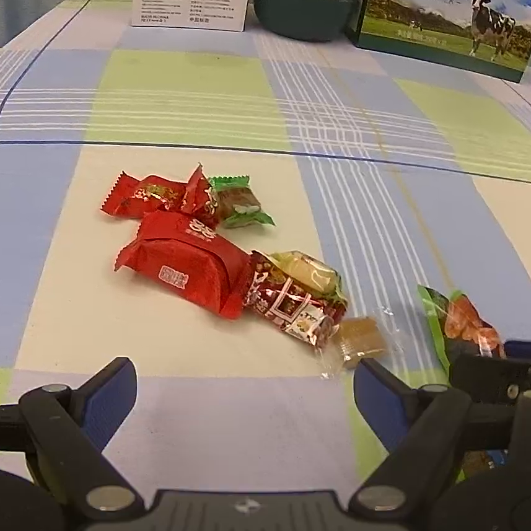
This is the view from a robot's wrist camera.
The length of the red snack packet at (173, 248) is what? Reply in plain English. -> It's 0.059 m long.
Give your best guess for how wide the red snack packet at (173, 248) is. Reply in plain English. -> Somewhere near 0.035 m.
